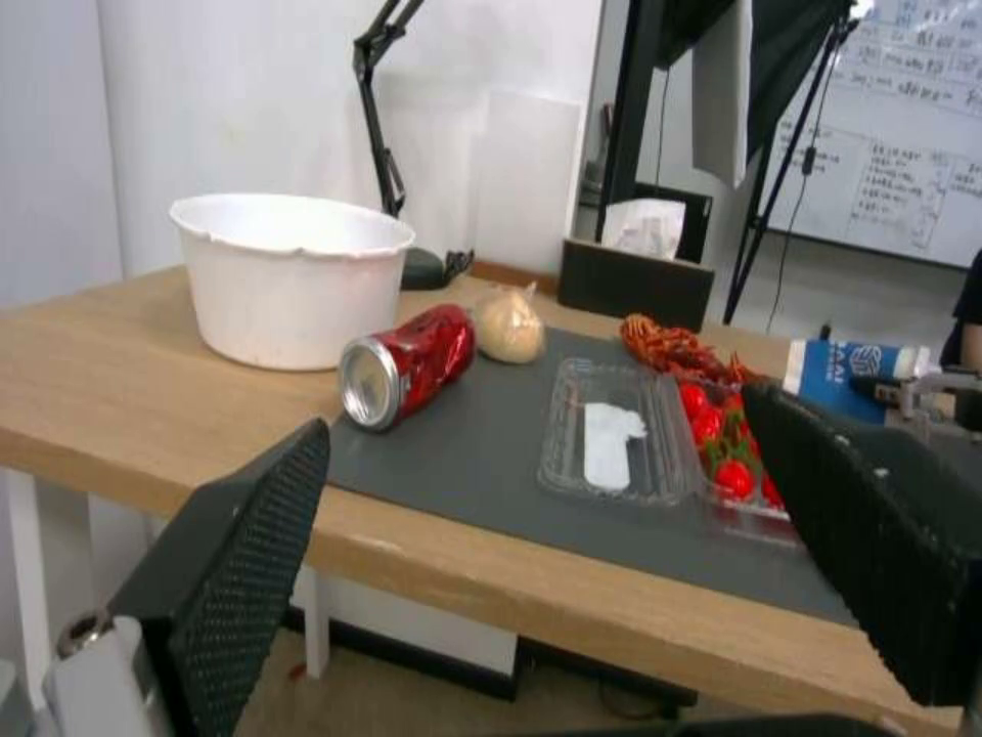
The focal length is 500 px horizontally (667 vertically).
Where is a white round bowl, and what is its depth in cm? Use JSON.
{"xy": [295, 274], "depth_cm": 41.5}
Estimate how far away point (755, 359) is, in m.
0.71
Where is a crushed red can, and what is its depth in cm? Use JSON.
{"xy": [394, 370], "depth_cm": 36.9}
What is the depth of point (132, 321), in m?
0.50
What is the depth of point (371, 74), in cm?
80.2
